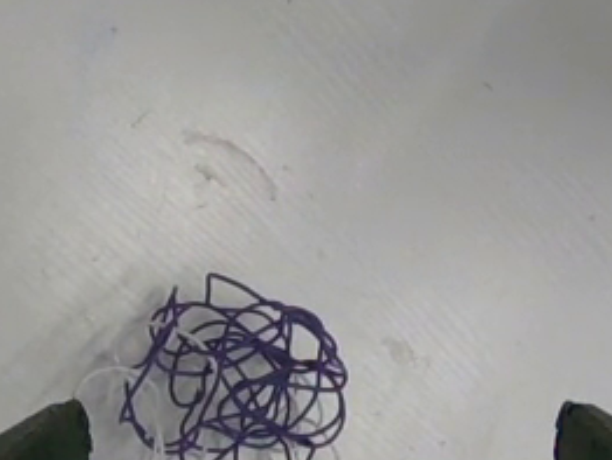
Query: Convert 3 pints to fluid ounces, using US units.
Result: 48 US fluid ounces
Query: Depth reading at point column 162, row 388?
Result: ~378 millimeters
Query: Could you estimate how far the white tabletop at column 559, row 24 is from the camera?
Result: ~452 millimeters
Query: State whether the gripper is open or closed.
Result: The gripper is open, with its two fingers far apart.
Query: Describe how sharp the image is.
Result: slightly blurry and low resolution
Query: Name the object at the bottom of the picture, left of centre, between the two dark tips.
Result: a tangle of purple and white string
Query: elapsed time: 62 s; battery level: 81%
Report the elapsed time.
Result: 62 s
